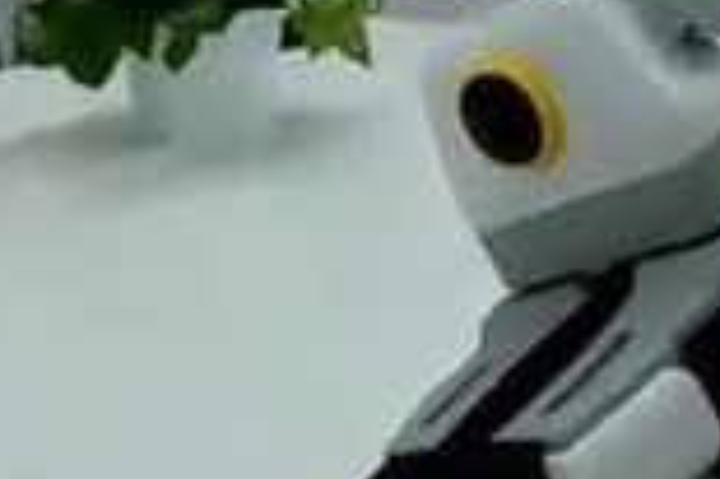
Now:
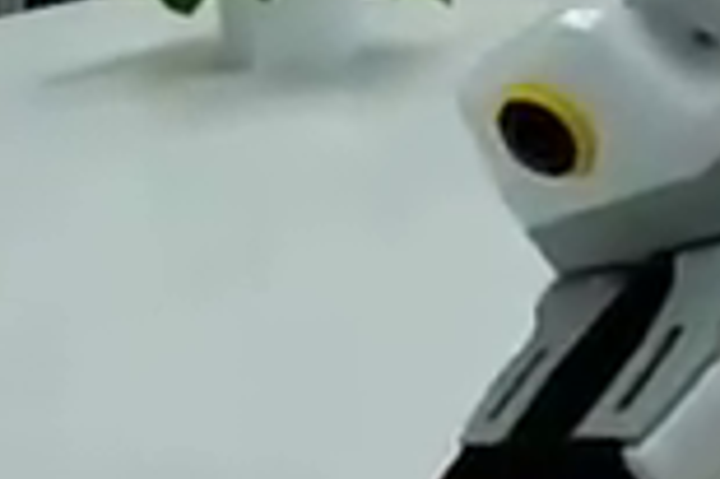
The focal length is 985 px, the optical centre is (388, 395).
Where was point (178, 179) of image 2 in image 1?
[86, 273]
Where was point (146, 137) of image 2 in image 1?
[53, 225]
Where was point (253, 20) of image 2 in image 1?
[166, 92]
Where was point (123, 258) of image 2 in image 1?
[24, 370]
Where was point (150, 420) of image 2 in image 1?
out of view
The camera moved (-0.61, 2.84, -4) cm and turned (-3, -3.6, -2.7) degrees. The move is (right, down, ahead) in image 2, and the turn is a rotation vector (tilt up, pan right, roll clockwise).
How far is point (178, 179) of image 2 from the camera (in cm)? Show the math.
Match in image 1: (86, 273)
Lens distortion: too large to triangulate
Depth by eye ~ 62.0 cm
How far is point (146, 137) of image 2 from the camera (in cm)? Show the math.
Match in image 1: (53, 225)
Lens distortion: too large to triangulate
Depth by eye ~ 70.4 cm
